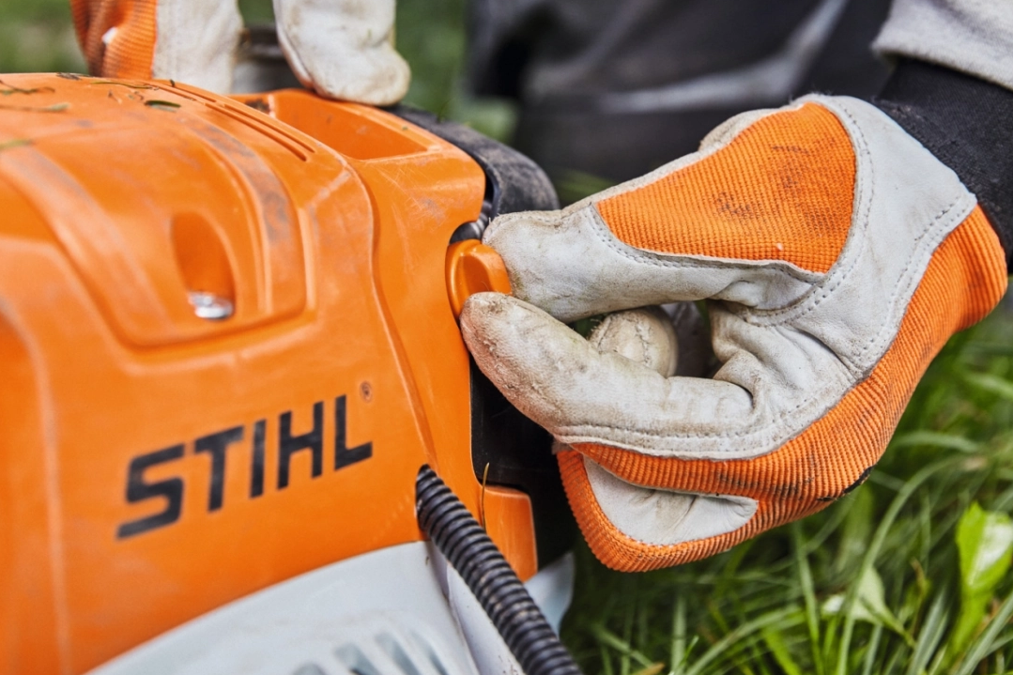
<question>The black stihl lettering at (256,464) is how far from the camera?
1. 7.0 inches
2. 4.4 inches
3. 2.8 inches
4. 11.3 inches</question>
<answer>4</answer>
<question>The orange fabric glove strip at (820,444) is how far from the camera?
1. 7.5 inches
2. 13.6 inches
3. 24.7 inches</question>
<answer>2</answer>
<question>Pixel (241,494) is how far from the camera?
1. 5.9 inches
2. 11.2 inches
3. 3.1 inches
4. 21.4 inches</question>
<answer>2</answer>
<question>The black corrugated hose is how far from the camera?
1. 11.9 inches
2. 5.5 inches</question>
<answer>1</answer>
